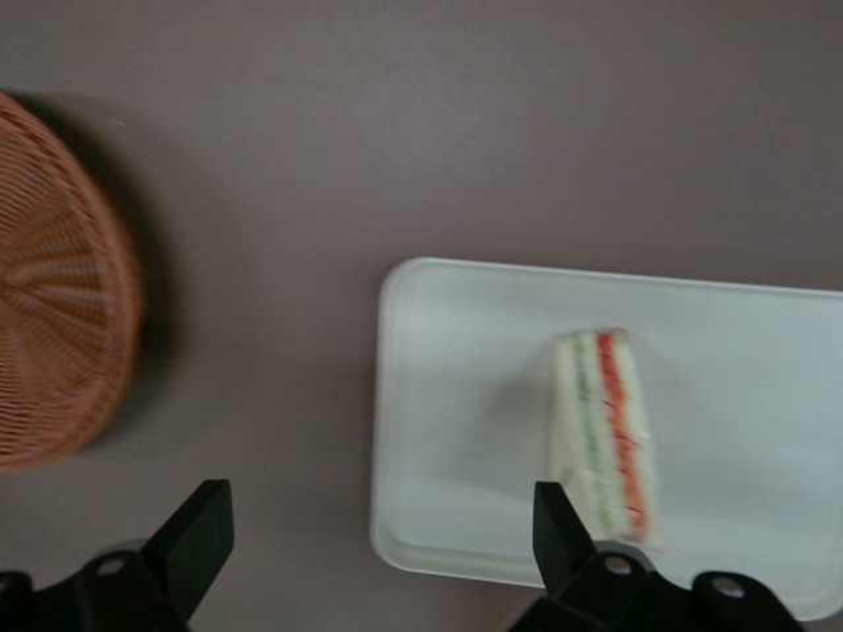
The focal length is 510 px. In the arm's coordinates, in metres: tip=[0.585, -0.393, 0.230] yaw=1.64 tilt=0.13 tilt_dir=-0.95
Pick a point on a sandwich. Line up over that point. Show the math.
Sandwich: at (606, 427)
Going straight down, the gripper lands at: (439, 323)
Gap right in the picture ~ 0.112 m
Gap up in the picture ~ -0.055 m
Picture right, in the arm's axes = (cos(yaw), sin(yaw)) = (cos(1.64), sin(1.64)) = (-0.069, 0.998)
Picture up, in the arm's axes = (-sin(yaw), cos(yaw)) = (-0.998, -0.069)
Move = gap right * picture right + gap up * picture up = 0.112 * (-0.069, 0.998) + (-0.055) * (-0.998, -0.069) = (0.047, 0.116) m
Goal = tip + move = (0.585, -0.393) + (0.047, 0.116) = (0.632, -0.277) m
Length of the move = sqrt(0.047**2 + 0.116**2) = 0.125 m
Lined up already (within 0.02 m)? 0.125 >= 0.02, so no
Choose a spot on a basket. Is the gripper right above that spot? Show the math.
Basket: at (53, 342)
Going straight down, the gripper lands at: (439, 323)
Gap right in the picture ~ -0.307 m
Gap up in the picture ~ -0.017 m
Picture right, in the arm's axes = (cos(yaw), sin(yaw)) = (cos(1.64), sin(1.64)) = (-0.069, 0.998)
Picture up, in the arm's axes = (-sin(yaw), cos(yaw)) = (-0.998, -0.069)
Move = gap right * picture right + gap up * picture up = -0.307 * (-0.069, 0.998) + (-0.017) * (-0.998, -0.069) = (0.038, -0.305) m
Goal = tip + move = (0.585, -0.393) + (0.038, -0.305) = (0.623, -0.698) m
Length of the move = sqrt(0.038**2 + (-0.305)**2) = 0.307 m
Lined up (within 0.02 m)? 0.307 >= 0.02, so no
